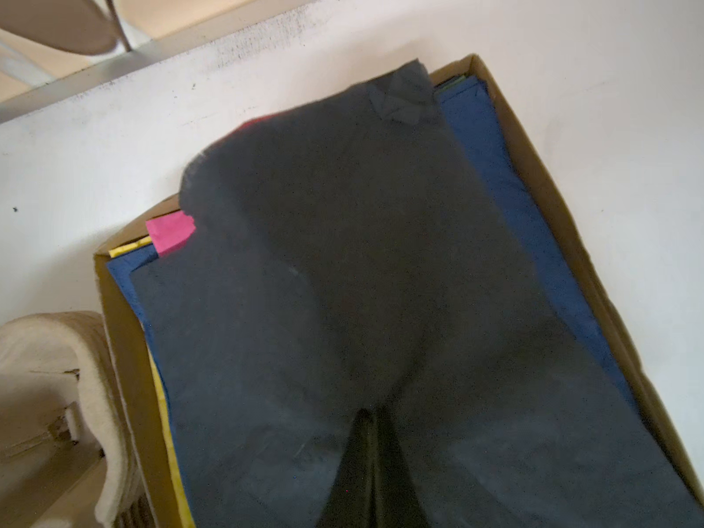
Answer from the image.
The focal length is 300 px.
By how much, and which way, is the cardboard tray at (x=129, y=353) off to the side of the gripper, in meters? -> Left by 0.114 m
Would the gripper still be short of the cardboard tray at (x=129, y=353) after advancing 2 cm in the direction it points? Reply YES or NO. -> YES
